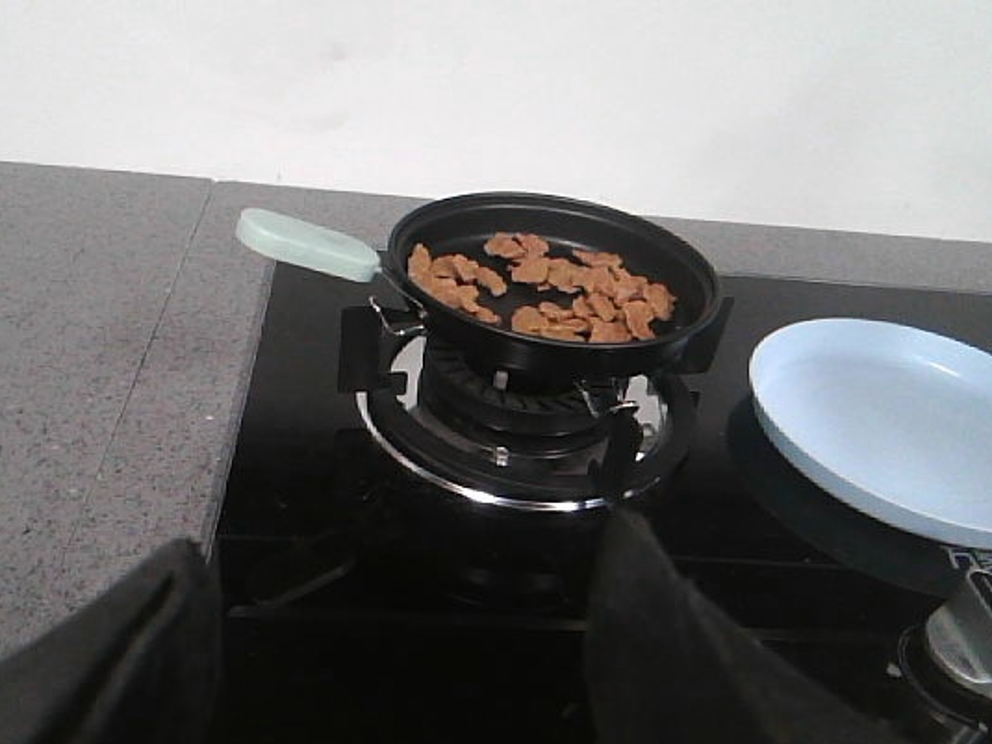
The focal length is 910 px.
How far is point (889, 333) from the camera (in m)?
0.556
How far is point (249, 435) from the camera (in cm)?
45.8
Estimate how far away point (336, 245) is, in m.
0.389
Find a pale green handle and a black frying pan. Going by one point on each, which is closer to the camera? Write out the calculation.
Pale green handle: pixel (288, 240), depth ~ 37.4 cm
Black frying pan: pixel (453, 223), depth ~ 49.6 cm
Comparison: 37.4 < 49.6
Answer: pale green handle
